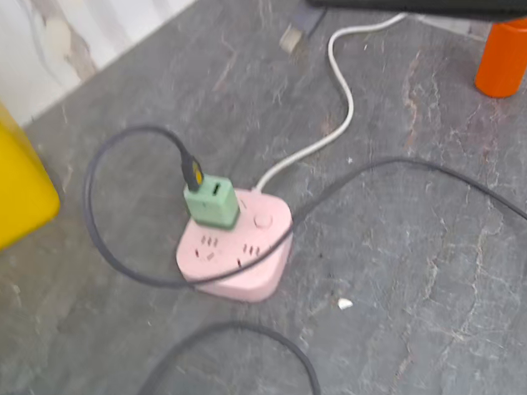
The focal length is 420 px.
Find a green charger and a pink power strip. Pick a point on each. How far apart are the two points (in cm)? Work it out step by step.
Green charger: at (213, 202), depth: about 37.0 cm
Pink power strip: at (240, 257), depth: about 37.9 cm
Difference across the image: about 5.1 cm
Depth difference = 37.9 - 37.0 = 0.9 cm
Distance = sqrt(difference across the image^2 + depth difference^2) = sqrt(5.1^2 + 0.9^2) = 5.2 cm
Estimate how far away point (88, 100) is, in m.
0.563
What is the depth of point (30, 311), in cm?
39.4
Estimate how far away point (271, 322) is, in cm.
37.6
